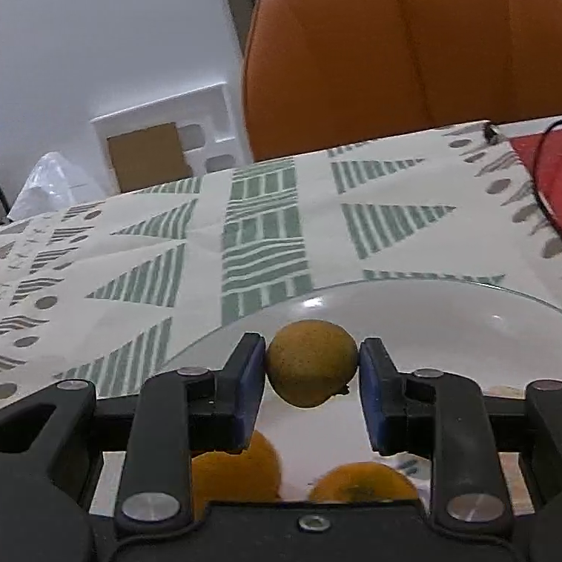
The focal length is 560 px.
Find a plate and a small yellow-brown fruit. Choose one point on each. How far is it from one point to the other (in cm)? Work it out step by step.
Plate: at (448, 311), depth ≈ 23.1 cm
Small yellow-brown fruit: at (311, 372), depth ≈ 12.2 cm
Difference in the image plane ≈ 5.8 cm
Depth difference = 23.1 - 12.2 = 10.9 cm
Distance = sqrt(difference in the image plane^2 + depth difference^2) = sqrt(5.8^2 + 10.9^2) = 12.3 cm
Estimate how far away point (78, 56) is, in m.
1.603
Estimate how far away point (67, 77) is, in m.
1.633
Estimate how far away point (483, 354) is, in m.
0.215
